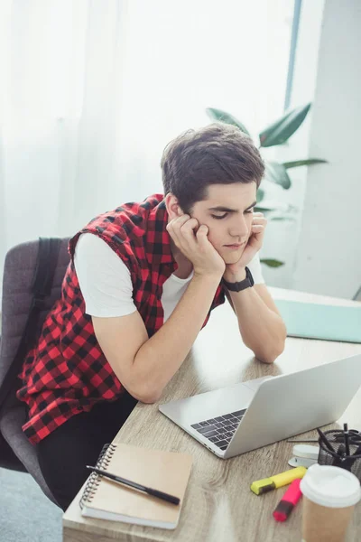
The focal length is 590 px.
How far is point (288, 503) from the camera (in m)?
0.80
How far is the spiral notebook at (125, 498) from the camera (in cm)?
80.5
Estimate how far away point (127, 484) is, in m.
0.79
